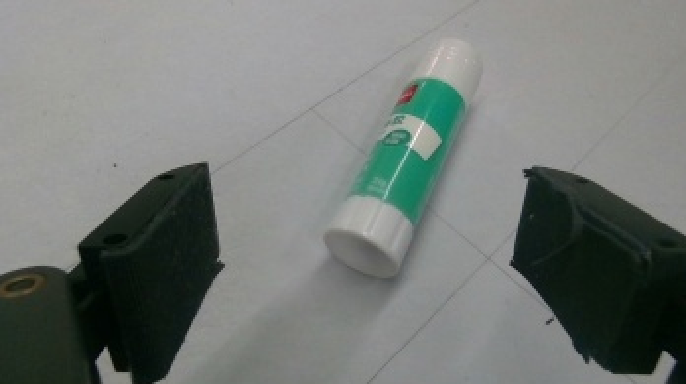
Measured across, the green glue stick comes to 2.3 centimeters.
